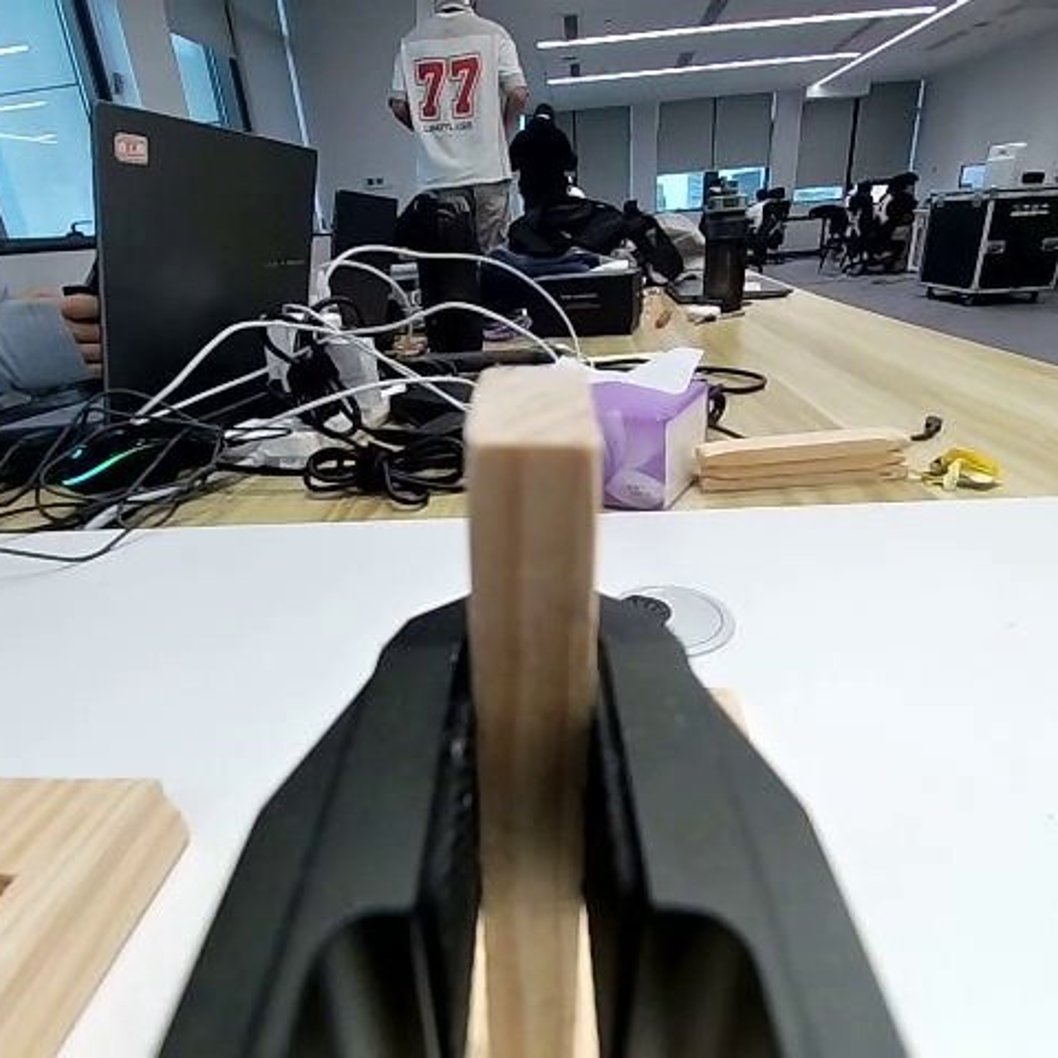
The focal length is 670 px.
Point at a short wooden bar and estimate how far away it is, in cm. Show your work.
Pixel: (536, 574)
Edges: (474, 711), (591, 711)
Apparent size = 591 − 474 = 117 px
Physical size ≈ 1.2 cm
Depth = focal length × physical size ÷ apparent size = 670 × 1.2 ÷ 117 = 6.9 cm
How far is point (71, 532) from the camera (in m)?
0.362
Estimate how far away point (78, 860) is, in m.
0.152
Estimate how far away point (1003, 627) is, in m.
0.235
